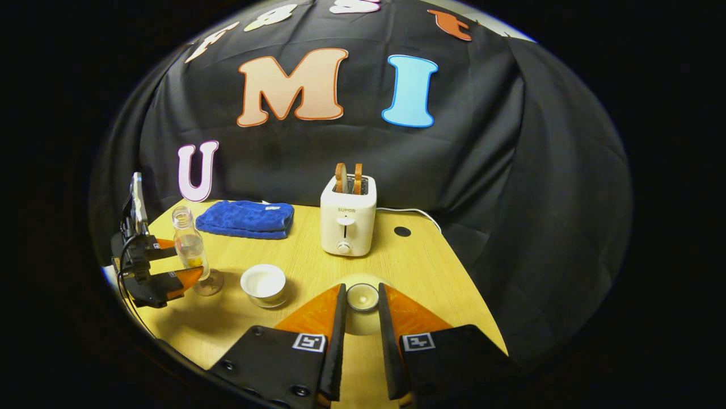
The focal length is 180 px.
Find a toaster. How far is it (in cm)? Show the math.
Location: (346, 208)
Edges: (320, 212), (374, 217)
Size in pixels = sqrt((374 - 320)^2 + (217 - 212)^2) = 54 px
True size: about 11.5 cm
Distance = focal length * true size / size in pixels = 180 * 11.5 / 54 = 38.3 cm
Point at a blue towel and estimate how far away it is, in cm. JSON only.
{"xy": [240, 219], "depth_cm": 47.0}
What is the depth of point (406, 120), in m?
0.492
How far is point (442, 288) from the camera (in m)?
0.347
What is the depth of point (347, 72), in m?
0.407
